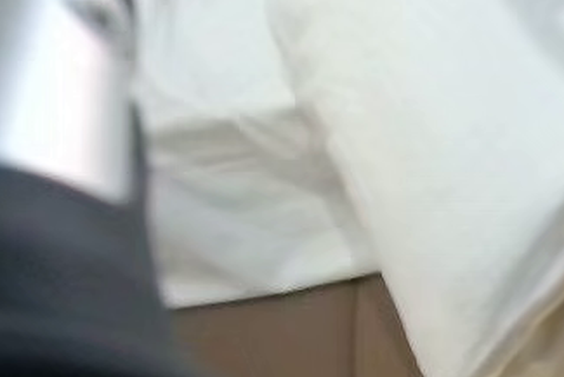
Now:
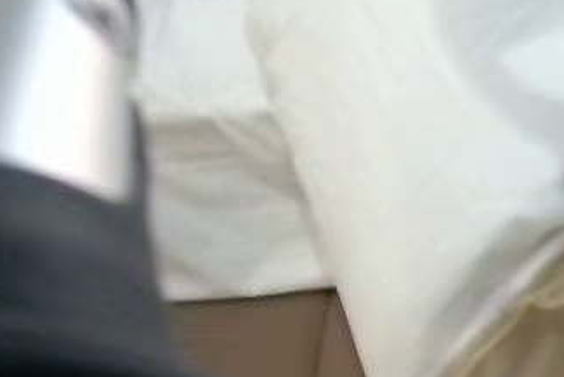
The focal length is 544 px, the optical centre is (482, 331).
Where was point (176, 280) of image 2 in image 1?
[203, 281]
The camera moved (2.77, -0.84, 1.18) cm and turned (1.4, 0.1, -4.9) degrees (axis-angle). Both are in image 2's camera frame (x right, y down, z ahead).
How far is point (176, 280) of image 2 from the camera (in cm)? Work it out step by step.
Same point in image 1: (203, 281)
Lens distortion: too large to triangulate
Depth ≈ 55.7 cm
